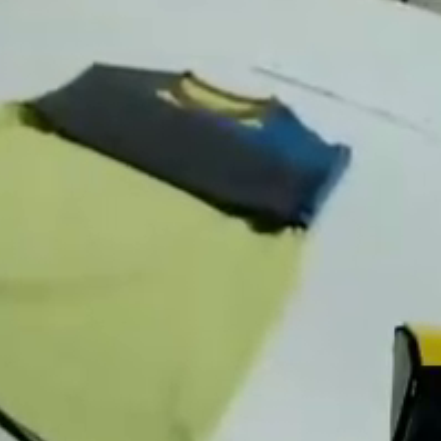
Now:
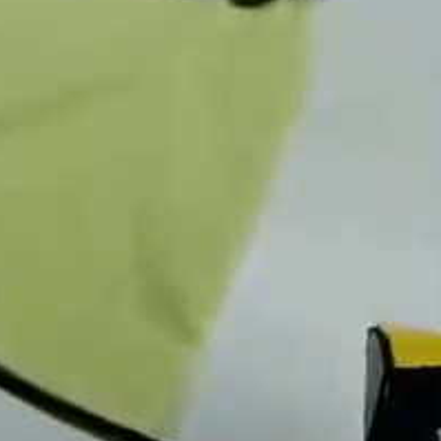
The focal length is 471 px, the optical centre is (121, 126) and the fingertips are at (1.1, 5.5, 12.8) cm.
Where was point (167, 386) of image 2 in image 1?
out of view
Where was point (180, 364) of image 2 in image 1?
out of view
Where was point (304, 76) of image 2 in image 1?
[291, 296]
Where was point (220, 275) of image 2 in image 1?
[214, 414]
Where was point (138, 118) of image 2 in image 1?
[172, 308]
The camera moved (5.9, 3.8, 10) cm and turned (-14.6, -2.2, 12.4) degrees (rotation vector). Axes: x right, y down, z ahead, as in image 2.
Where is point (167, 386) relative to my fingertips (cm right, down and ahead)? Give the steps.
In image 1: out of view, so can't triangulate
Depth by eye ≈ 14.4 cm
Right of the camera ≈ 1.6 cm
Down from the camera ≈ 9.0 cm
Offset = (right, down, depth) - fingertips = (1.6, 9.0, 14.4) - (1.1, 5.5, 12.8) = (0.5, 3.5, 1.6) cm
Would the fingertips close on that exact spot? no
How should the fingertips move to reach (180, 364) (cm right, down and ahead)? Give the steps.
In image 1: out of view, so can't triangulate
Depth by eye ≈ 14.9 cm
Right of the camera ≈ 2.1 cm
Down from the camera ≈ 8.3 cm
Offset = (right, down, depth) - fingertips = (2.1, 8.3, 14.9) - (1.1, 5.5, 12.8) = (1.0, 2.8, 2.1) cm
Would the fingertips close on that exact spot? no
